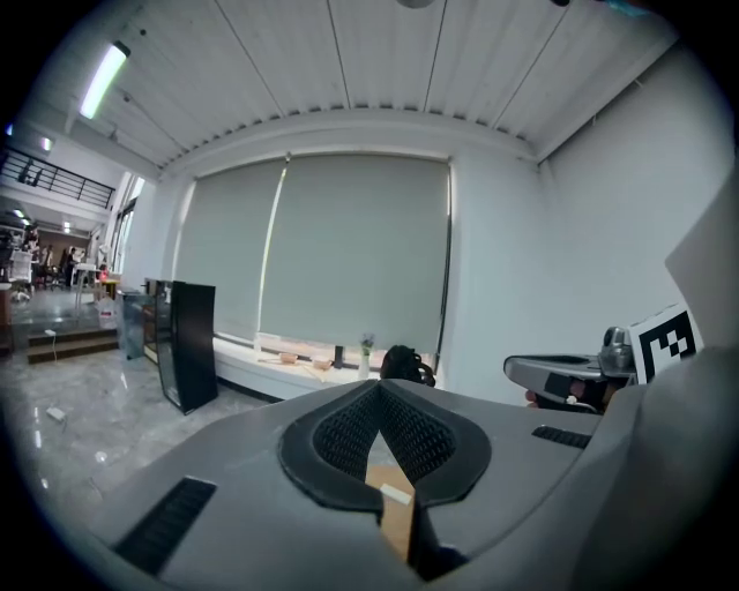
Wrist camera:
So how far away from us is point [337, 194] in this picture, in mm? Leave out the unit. 1532
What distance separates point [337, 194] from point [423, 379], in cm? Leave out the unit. 184.2
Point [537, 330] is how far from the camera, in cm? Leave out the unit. 123.8
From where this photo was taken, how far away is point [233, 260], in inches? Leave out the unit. 62.9
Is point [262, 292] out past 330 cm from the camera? Nope.
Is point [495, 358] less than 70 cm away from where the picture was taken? Nope.
